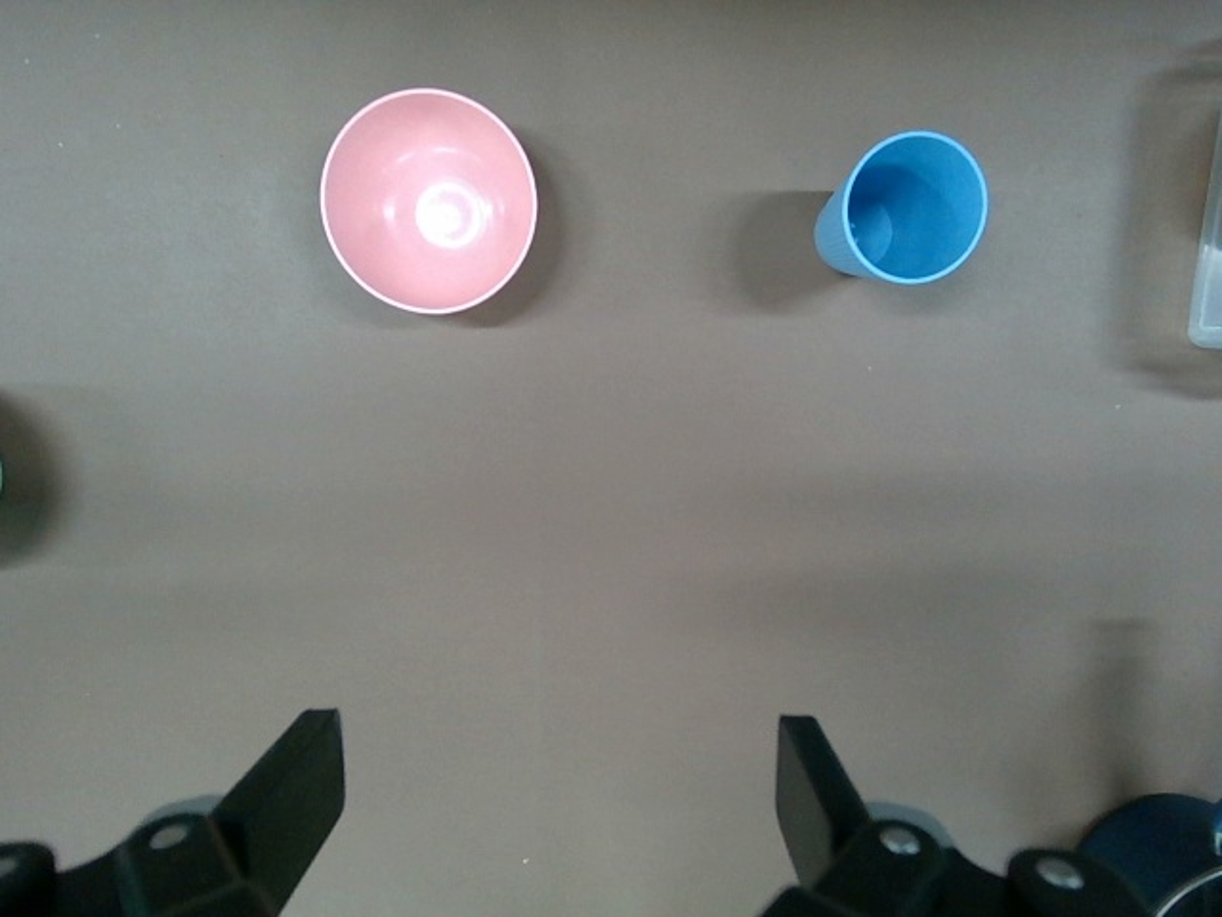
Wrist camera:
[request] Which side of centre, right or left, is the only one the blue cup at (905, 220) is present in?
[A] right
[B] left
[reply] A
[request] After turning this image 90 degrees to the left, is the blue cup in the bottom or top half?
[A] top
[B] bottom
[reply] A
